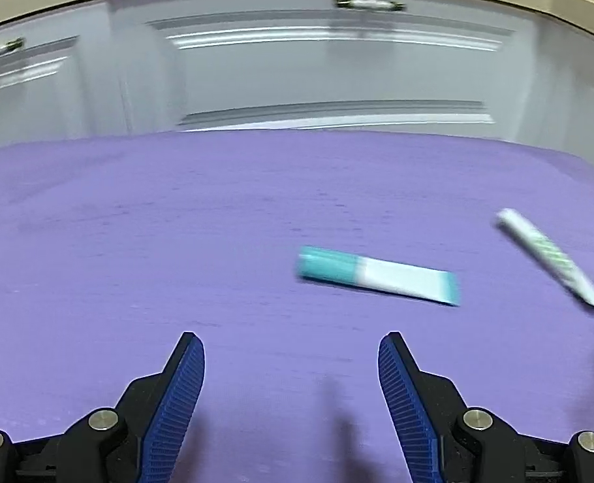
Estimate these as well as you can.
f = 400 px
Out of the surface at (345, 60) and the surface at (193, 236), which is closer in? The surface at (193, 236) is closer to the camera.
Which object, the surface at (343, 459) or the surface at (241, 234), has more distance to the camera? Probably the surface at (241, 234).
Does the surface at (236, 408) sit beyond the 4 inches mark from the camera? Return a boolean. true
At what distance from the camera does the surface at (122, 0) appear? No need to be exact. The surface at (122, 0) sits about 19 inches away.
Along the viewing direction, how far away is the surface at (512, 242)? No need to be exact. The camera is 10 inches from the surface at (512, 242).
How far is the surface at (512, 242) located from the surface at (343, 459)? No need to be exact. Looks like 7 inches.
